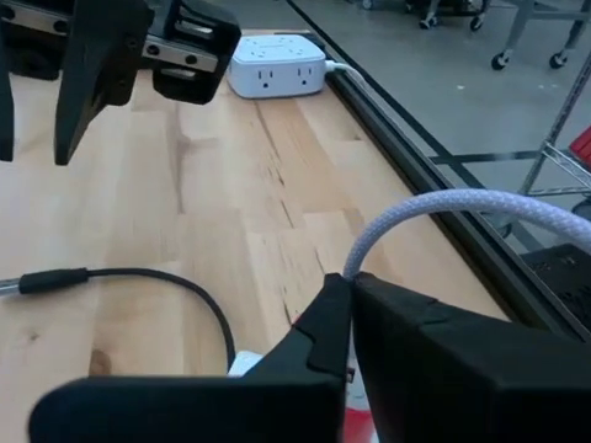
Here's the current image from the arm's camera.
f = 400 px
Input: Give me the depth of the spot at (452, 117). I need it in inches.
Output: 73.8
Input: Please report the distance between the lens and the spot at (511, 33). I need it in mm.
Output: 2610
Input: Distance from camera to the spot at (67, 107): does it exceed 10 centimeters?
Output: yes
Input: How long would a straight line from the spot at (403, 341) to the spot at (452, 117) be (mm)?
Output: 2018
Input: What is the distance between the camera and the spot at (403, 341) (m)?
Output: 0.066
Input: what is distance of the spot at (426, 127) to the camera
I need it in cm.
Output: 179.5
